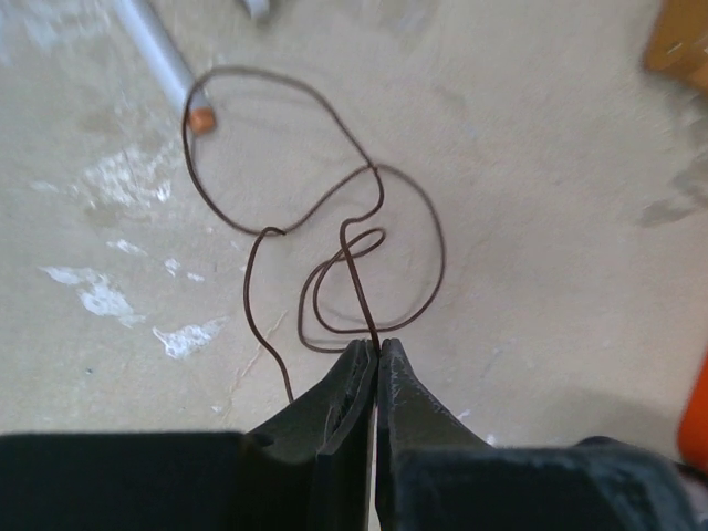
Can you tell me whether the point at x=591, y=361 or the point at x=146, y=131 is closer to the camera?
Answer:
point at x=146, y=131
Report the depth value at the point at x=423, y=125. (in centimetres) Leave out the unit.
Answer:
22.1
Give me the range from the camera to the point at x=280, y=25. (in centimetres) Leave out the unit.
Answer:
21.0
